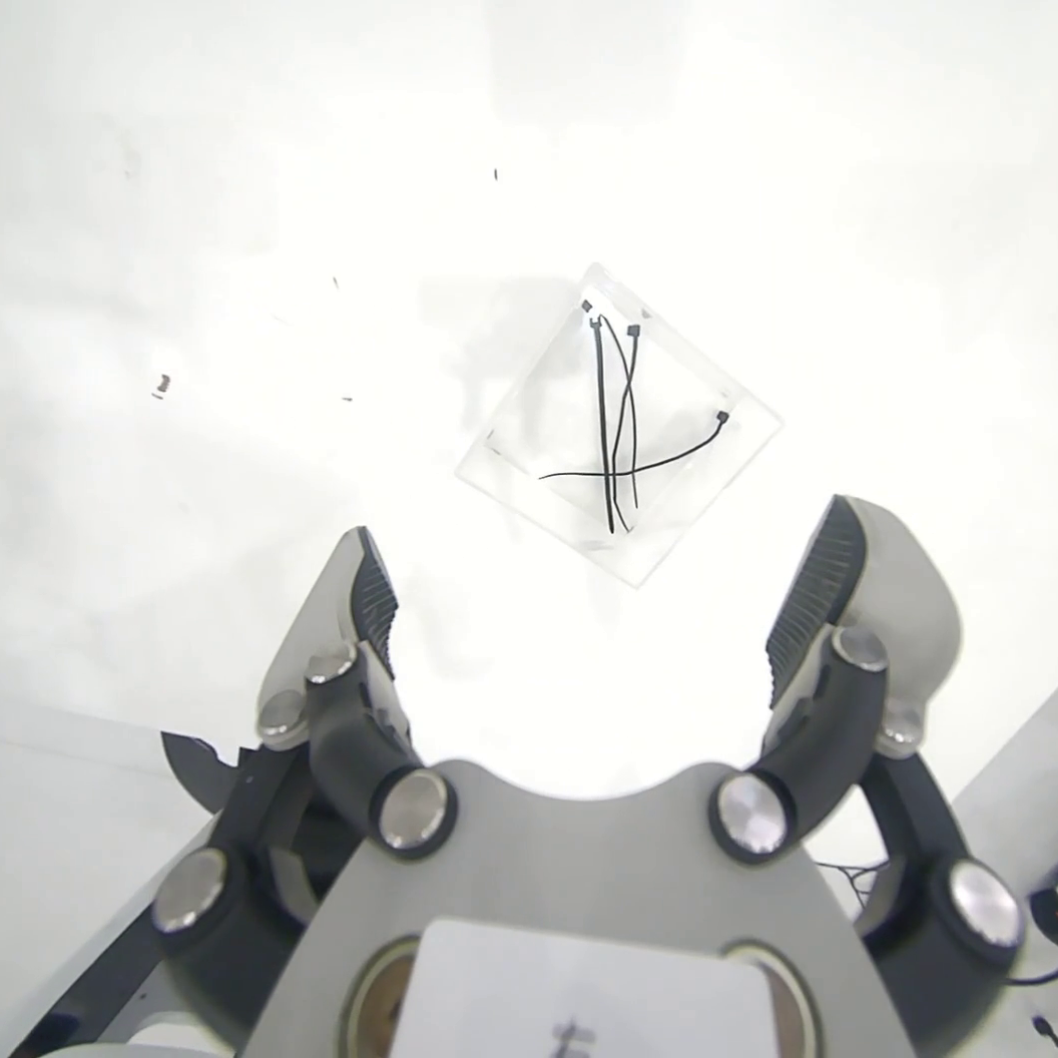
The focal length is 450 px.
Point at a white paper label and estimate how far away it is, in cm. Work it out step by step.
Pixel: (486, 990)
Endpoints: (409, 988), (768, 988)
Apparent size = 768 - 409 = 359 px
Actual size ≈ 3.5 cm
Distance = focal length * actual size / apparent size = 450 * 3.5 / 359 = 4.4 cm
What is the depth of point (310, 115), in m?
0.163
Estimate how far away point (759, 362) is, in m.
0.203
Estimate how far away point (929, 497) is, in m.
0.232
